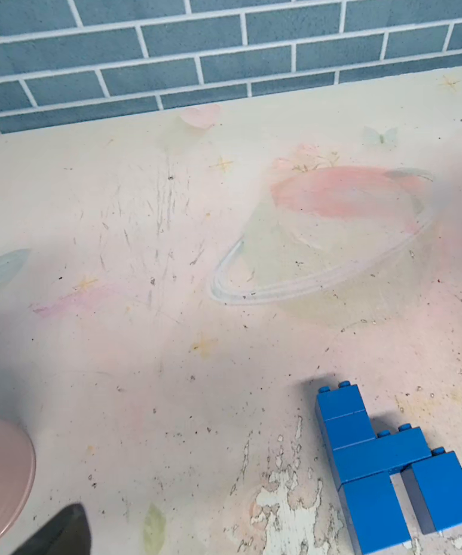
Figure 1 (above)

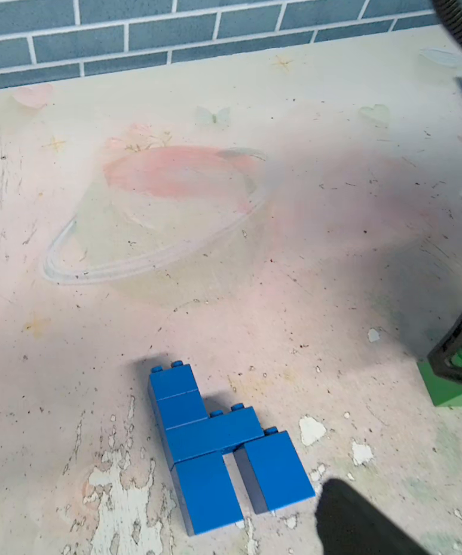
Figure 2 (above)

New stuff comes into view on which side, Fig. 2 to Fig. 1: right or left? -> left
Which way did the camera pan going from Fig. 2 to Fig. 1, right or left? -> left
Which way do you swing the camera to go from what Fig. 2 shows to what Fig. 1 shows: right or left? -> left
